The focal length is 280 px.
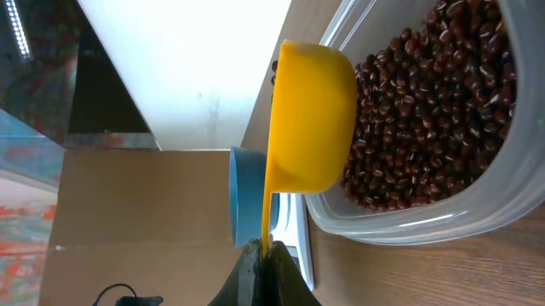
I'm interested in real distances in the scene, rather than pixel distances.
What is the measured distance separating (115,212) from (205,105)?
2.147 feet

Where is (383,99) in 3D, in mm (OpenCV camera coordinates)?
(67, -31, 162)

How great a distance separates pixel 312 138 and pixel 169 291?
1228 mm

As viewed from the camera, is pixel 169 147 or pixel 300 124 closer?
pixel 300 124

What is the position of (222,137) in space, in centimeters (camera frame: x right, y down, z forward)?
(-19.9, -6.3, 116.3)

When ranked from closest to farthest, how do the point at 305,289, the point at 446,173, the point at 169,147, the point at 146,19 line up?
the point at 305,289
the point at 446,173
the point at 146,19
the point at 169,147

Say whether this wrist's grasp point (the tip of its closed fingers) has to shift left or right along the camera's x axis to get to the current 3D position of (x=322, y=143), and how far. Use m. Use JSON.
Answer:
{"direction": "right", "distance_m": 0.020}

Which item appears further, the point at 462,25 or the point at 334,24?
the point at 334,24

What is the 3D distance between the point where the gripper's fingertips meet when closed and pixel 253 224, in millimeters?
314

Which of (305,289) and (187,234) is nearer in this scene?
(305,289)

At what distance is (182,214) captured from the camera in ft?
3.935

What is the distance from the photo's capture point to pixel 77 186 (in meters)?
1.153

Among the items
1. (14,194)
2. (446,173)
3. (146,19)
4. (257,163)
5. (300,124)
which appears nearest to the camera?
(300,124)

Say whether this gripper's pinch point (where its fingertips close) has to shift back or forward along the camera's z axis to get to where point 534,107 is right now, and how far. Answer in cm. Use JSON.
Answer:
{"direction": "back", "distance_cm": 3.4}

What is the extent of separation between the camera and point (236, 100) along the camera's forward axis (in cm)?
86.2

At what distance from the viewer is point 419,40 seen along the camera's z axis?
0.457ft

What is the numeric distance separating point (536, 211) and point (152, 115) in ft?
3.201

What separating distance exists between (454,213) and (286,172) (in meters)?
0.055

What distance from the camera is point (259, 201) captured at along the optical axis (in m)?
0.398

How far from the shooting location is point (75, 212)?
3.675 feet

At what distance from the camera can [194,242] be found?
3.859ft

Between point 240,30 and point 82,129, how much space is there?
106.0cm

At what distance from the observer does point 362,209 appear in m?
0.180

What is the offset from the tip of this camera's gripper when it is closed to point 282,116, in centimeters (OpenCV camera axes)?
(0.5, -4.8, 0.7)

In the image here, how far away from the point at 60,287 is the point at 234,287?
1.344 meters

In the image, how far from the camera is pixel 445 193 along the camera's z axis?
0.129 metres

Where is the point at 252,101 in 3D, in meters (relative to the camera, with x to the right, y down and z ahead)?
(-0.056, -0.161, 0.874)
